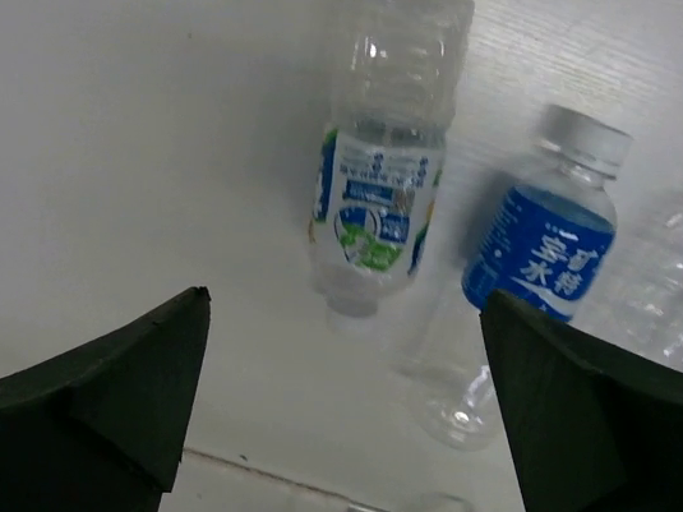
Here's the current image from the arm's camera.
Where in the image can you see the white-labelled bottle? (378, 184)
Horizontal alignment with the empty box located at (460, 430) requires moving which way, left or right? not visible
